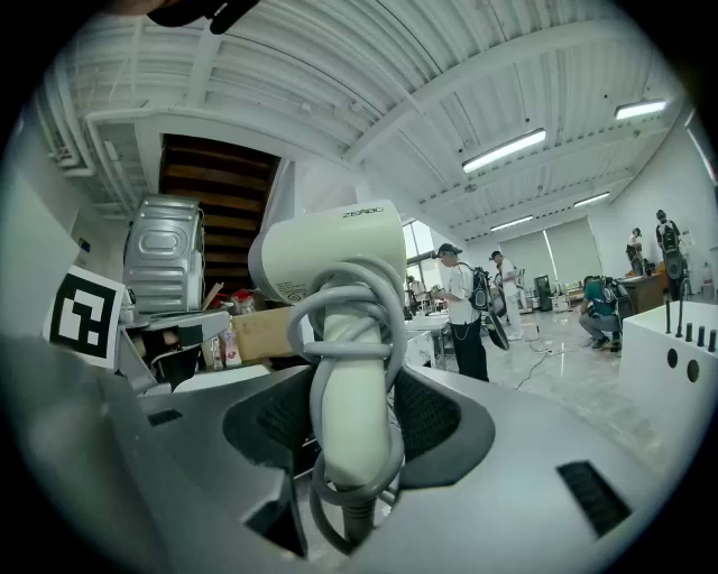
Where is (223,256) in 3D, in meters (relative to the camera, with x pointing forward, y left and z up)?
(1.997, 1.900, 0.385)

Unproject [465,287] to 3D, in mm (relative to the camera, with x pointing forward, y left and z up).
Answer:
(1471, -1014, -39)

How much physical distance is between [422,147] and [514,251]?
451.9 cm

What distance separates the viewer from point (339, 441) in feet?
0.203

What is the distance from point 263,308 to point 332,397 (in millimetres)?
1337

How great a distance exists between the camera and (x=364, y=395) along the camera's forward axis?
72 millimetres

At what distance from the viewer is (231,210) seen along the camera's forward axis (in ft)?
5.479

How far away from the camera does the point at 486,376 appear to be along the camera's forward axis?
4.661 ft

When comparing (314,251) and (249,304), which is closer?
(314,251)

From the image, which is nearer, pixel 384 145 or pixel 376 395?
pixel 376 395

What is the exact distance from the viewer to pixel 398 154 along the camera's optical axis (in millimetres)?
1843

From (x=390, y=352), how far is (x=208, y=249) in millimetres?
2734

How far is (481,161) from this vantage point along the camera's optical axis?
59.48 inches

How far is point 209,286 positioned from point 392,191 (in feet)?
10.358

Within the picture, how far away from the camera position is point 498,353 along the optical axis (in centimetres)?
203.6

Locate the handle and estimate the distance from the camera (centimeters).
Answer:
[342, 382], 7.5 centimeters

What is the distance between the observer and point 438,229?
3.606 m

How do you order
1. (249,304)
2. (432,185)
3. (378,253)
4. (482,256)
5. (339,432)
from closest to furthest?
(339,432)
(378,253)
(249,304)
(432,185)
(482,256)
